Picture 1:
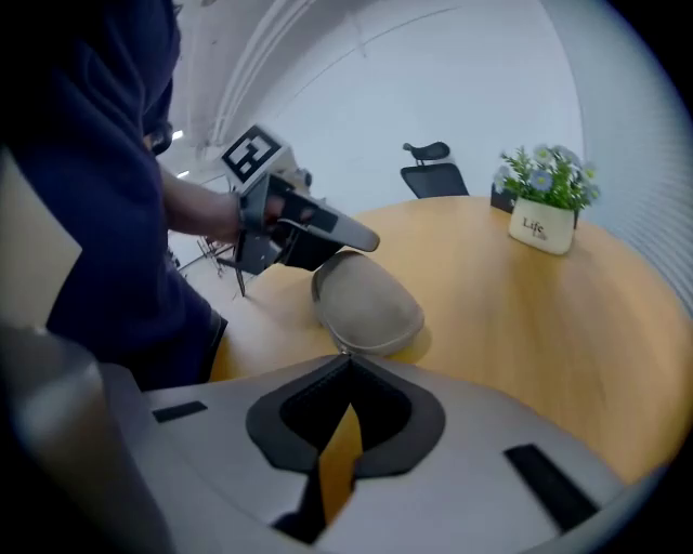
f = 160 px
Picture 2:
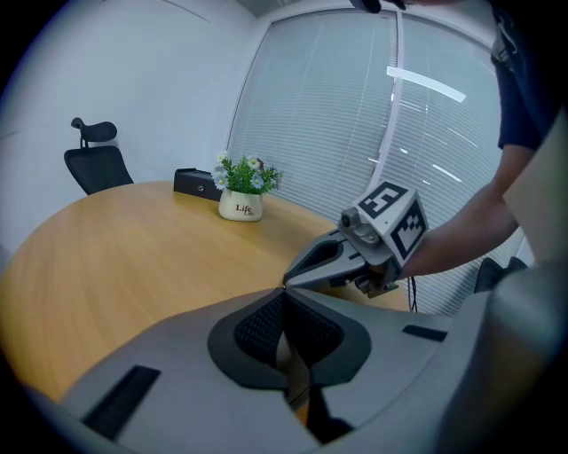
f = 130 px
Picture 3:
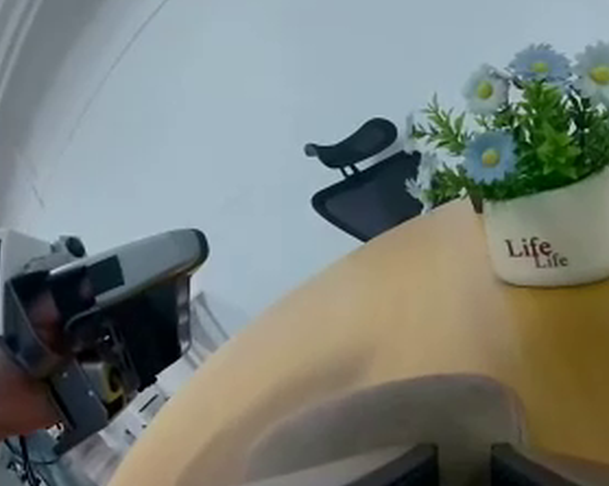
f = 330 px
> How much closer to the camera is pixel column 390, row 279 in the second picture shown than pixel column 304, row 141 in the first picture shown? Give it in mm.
1556 mm
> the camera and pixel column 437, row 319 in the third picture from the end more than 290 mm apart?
no
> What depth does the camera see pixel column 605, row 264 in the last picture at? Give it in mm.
164 mm
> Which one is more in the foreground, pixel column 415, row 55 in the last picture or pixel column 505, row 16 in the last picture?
pixel column 505, row 16 in the last picture
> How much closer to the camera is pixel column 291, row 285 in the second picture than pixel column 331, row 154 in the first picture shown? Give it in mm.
1417 mm
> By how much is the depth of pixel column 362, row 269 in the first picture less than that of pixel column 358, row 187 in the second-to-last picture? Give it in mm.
462 mm
